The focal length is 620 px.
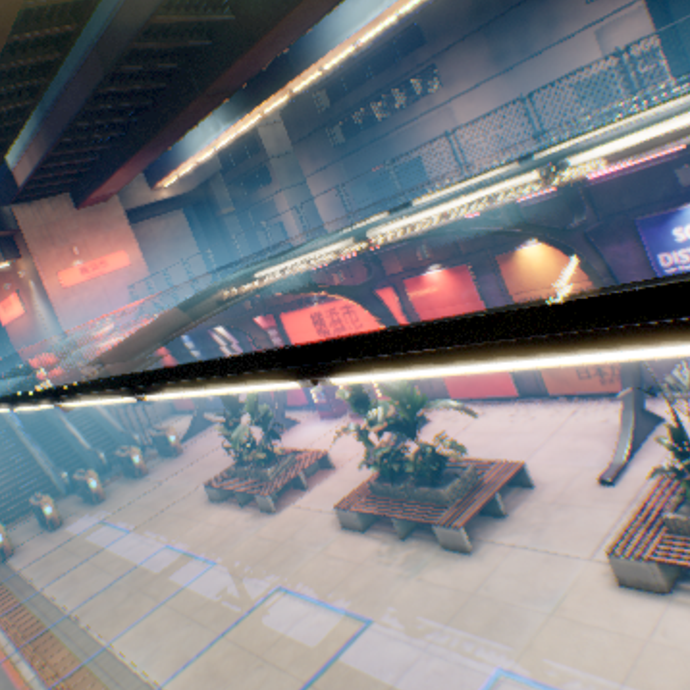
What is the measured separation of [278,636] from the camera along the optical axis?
1289 cm

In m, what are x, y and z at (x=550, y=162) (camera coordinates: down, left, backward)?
(-1.53, -1.66, -5.17)

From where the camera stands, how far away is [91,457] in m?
30.9

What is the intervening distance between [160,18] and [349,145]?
2990 centimetres

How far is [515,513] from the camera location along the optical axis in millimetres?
14160

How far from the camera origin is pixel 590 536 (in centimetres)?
1256

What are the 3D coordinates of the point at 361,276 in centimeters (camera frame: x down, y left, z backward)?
(-257, -48, -2220)

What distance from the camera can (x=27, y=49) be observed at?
16656 millimetres

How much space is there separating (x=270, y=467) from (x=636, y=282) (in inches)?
719

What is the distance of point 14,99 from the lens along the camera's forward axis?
782 inches

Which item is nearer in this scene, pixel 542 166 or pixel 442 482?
pixel 542 166

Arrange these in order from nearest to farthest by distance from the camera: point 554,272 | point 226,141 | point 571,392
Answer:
point 554,272
point 571,392
point 226,141

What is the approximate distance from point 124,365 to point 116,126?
24301 mm

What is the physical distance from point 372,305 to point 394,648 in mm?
10779

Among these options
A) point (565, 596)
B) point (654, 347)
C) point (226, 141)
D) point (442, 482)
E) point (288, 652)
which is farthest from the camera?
point (226, 141)

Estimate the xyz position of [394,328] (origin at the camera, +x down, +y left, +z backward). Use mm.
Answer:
(-87, -196, -2722)

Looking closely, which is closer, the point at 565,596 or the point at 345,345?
the point at 345,345

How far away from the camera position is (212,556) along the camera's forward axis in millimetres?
17316

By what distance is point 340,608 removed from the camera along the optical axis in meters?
13.1

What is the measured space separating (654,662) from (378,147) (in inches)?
1610

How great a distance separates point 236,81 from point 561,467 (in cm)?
1787

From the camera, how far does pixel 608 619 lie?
10.5 meters

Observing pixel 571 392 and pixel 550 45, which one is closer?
pixel 571 392
